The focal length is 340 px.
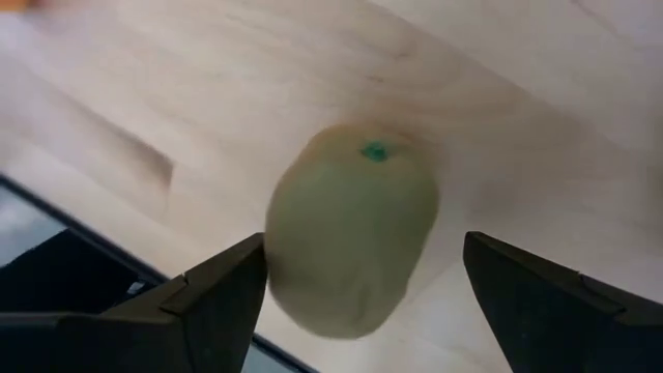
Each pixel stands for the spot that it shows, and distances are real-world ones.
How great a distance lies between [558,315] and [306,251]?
5.8 centimetres

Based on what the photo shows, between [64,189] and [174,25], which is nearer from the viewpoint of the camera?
[174,25]

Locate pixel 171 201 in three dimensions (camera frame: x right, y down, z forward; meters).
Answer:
(-0.083, 0.007, 0.170)

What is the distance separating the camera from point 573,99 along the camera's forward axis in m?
0.09

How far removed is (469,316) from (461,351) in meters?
0.03

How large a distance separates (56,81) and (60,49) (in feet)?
0.07

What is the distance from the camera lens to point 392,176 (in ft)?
0.28

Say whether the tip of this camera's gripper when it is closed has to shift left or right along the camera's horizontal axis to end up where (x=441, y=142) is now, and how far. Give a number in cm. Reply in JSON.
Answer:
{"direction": "right", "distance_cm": 2.3}

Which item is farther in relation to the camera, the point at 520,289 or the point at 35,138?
the point at 35,138

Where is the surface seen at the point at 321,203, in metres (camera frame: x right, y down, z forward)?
(-0.003, 0.004, 0.083)

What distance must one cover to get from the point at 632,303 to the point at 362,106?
0.08m

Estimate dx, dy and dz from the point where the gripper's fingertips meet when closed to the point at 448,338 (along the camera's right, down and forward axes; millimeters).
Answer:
(41, 49, 41)

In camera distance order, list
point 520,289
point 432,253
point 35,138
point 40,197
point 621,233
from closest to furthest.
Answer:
point 520,289, point 621,233, point 432,253, point 35,138, point 40,197

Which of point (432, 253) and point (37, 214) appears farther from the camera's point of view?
point (37, 214)

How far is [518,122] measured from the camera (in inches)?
3.63

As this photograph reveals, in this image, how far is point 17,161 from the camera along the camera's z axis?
0.673 feet

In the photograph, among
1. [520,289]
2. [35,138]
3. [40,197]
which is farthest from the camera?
[40,197]

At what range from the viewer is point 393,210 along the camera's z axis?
83 millimetres

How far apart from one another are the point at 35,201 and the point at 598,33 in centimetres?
30.8

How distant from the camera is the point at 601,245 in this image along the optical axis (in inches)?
4.00

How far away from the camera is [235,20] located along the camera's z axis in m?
0.11

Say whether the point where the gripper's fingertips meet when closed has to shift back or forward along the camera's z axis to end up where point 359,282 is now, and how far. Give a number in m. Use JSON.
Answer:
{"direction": "back", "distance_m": 0.021}

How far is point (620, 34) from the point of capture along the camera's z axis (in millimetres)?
75

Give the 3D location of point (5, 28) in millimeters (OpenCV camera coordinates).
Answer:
(-144, -70, 146)

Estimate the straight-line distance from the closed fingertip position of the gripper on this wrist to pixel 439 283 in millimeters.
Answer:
46

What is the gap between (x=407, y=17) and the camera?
0.09 m

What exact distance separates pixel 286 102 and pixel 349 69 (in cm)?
2.6
